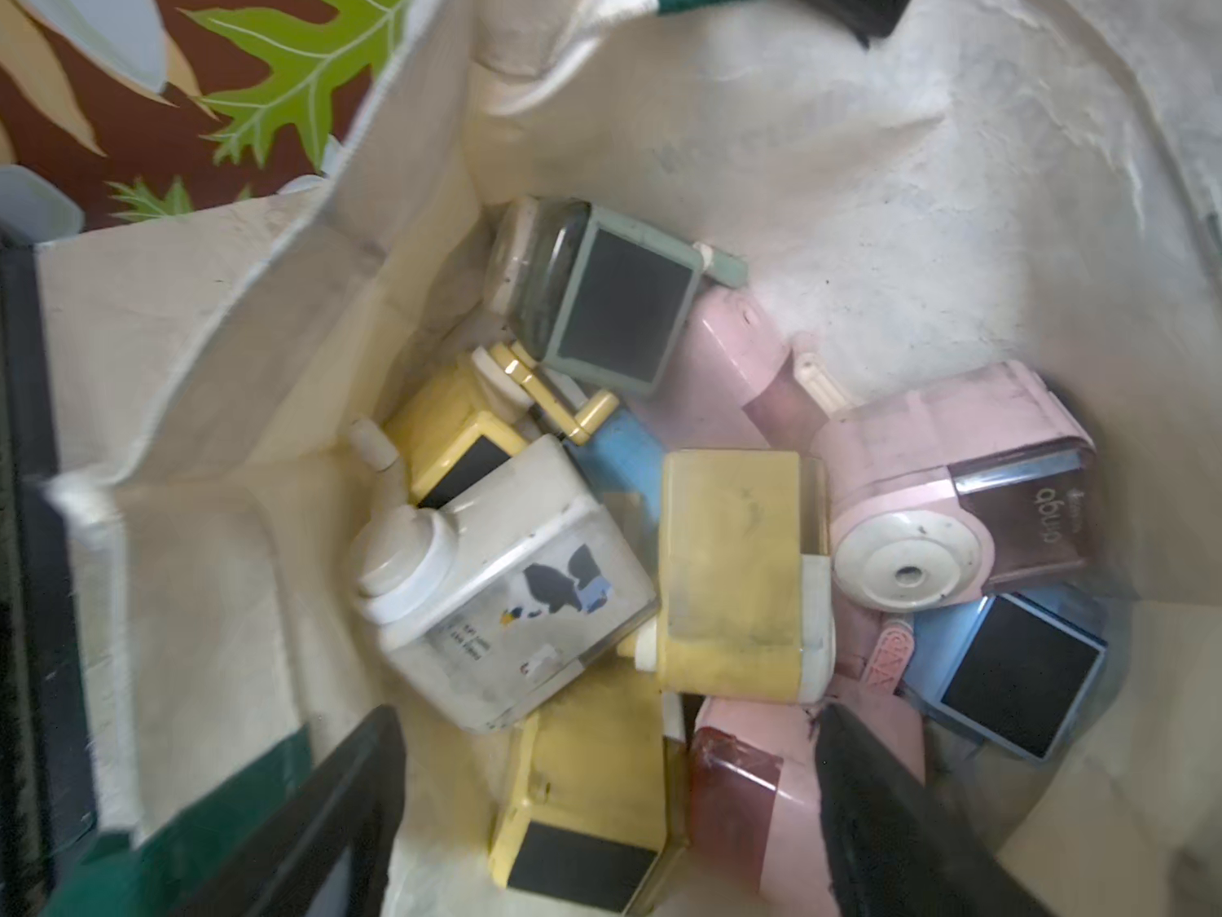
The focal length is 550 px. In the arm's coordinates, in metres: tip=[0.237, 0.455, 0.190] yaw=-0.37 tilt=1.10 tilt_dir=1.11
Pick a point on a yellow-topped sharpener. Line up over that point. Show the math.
Yellow-topped sharpener: pixel (591, 826)
Spot straight below the gripper: (556, 791)
Error right in the image ≈ 0.011 m
Error up in the image ≈ -0.010 m
Image right, in the arm's axes = (cos(yaw), sin(yaw)) = (cos(-0.37), sin(-0.37)) = (0.932, -0.362)
Image up, in the arm's axes = (-sin(yaw), cos(yaw)) = (0.362, 0.932)
Move = error right · image right + error up · image up = 0.011 · (0.932, -0.362) + (-0.010) · (0.362, 0.932) = (0.007, -0.013) m
Goal = tip + move = (0.237, 0.455) + (0.007, -0.013) = (0.244, 0.442) m
Distance to move = √(0.007² + (-0.013)²) = 0.015 m
Lined up already (within 0.02 m)? 0.015 < 0.02, so yes
